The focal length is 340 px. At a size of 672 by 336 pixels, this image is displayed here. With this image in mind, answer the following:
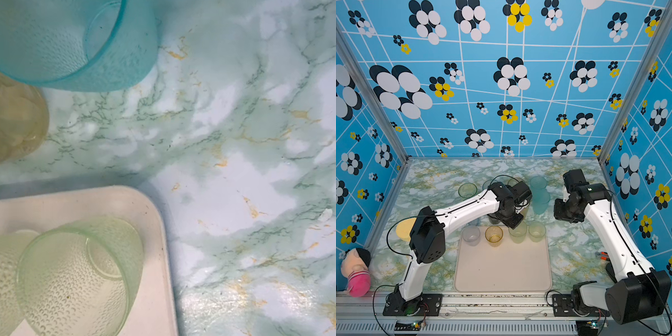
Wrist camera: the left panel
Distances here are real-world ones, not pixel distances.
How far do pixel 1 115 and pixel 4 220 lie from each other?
0.11m

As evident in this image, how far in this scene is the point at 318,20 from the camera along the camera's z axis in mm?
237

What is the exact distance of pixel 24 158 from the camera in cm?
28.3

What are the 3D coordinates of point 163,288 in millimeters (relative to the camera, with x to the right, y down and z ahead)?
(-3, 92, 268)

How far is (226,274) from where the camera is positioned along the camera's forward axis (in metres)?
0.26

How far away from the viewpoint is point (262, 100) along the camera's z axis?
24.7 cm

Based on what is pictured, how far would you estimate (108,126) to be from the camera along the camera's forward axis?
26.8 centimetres

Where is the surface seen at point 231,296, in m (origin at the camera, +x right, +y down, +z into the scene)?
(0.051, 0.095, 0.262)

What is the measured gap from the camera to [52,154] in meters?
0.28

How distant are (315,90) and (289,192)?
0.07 metres

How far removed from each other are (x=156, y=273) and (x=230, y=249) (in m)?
0.06

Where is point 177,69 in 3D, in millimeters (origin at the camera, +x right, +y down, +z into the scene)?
(7, -65, 256)

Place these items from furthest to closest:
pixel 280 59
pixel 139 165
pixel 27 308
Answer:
pixel 139 165 → pixel 280 59 → pixel 27 308

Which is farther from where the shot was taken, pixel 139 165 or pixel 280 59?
pixel 139 165

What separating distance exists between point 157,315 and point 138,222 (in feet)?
0.25

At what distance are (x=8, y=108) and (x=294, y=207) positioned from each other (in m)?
0.20

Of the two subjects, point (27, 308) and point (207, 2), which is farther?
point (207, 2)

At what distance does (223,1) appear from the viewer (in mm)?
247

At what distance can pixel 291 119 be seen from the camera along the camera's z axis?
0.24 m

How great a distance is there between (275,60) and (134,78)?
0.10 meters

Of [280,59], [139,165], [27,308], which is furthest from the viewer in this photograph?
[139,165]

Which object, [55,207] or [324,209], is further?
[55,207]

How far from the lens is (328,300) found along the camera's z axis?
0.25 m
